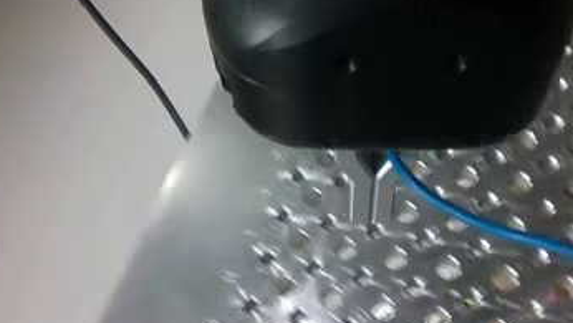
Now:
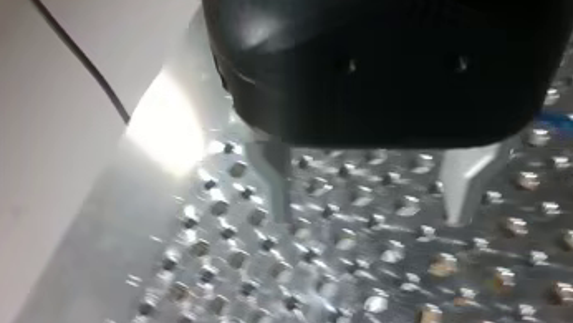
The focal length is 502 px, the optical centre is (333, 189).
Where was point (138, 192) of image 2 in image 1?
[218, 187]
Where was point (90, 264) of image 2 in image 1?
[176, 263]
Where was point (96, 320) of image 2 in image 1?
[193, 321]
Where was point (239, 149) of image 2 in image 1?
hidden
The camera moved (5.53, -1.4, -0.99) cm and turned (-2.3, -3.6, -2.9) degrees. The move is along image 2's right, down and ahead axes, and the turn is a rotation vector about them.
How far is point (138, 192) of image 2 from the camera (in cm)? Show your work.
Match in image 1: (218, 187)
Lens distortion: small
With the camera's turn undone = (218, 187) rotated by (2.3, 3.6, 2.9) degrees = (251, 162)
Parallax in x = 251 − 138 = 113 px
Pixels from centre = 251 − 333 = -82 px
Depth = (focal length × move right − pixels from centre × move ahead) / parallax = (502 × 5.53 − (-82) × (-0.99)) / 113 = (2776.06 − 81.18) / 113 = 2694.88 / 113 = 23.8 cm
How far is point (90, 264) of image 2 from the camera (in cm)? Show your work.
Match in image 1: (176, 263)
Lens distortion: small
With the camera's turn undone = (176, 263) rotated by (2.3, 3.6, 2.9) degrees = (208, 234)
Parallax in x = 208 − 90 = 118 px
Pixels from centre = 208 − 333 = -125 px
Depth = (focal length × move right − pixels from centre × move ahead) / parallax = (502 × 5.53 − (-125) × (-0.99)) / 118 = (2776.06 − 123.75) / 118 = 2652.31 / 118 = 22.5 cm
